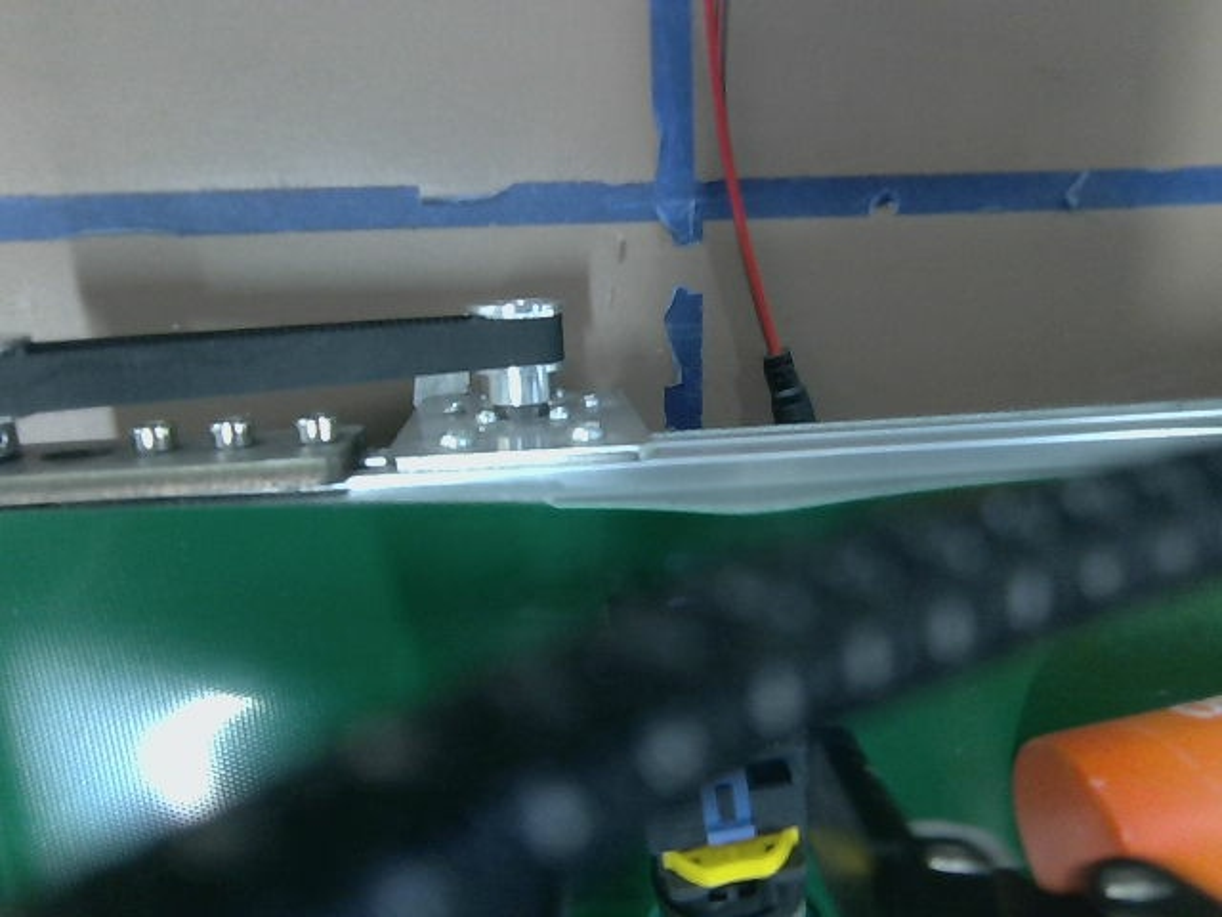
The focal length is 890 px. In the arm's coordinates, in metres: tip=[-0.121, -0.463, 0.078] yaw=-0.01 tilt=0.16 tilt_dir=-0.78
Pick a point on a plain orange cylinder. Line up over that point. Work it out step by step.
Plain orange cylinder: at (1117, 788)
Where the gripper would land: (684, 779)
Error right in the image ≈ 0.075 m
Error up in the image ≈ -0.001 m
Image right, in the arm's axes = (cos(yaw), sin(yaw)) = (cos(-0.01), sin(-0.01)) = (1.000, -0.010)
Image up, in the arm's axes = (-sin(yaw), cos(yaw)) = (0.010, 1.000)
Move = error right · image right + error up · image up = 0.075 · (1.000, -0.010) + (-0.001) · (0.010, 1.000) = (0.075, -0.002) m
New position = tip + move = (-0.121, -0.463) + (0.075, -0.002) = (-0.046, -0.465) m
Length of the move = √(0.075² + (-0.002)²) = 0.075 m
Already lined up (within 0.02 m)? 0.075 ≥ 0.02, so no
